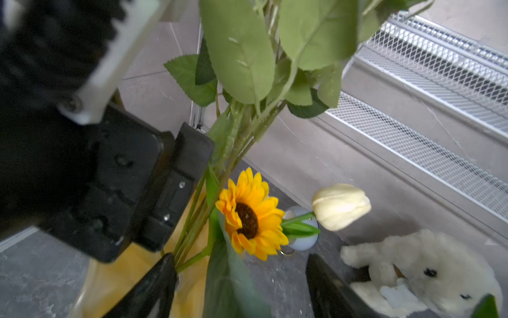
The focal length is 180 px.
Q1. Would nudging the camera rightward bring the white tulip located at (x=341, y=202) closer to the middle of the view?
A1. yes

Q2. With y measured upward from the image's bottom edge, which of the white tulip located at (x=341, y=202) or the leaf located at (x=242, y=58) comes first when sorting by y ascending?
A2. the white tulip

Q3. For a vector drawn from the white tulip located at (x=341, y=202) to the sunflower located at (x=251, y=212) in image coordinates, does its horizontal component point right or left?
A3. left

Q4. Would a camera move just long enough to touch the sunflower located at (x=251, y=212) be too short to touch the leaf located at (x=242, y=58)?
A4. no

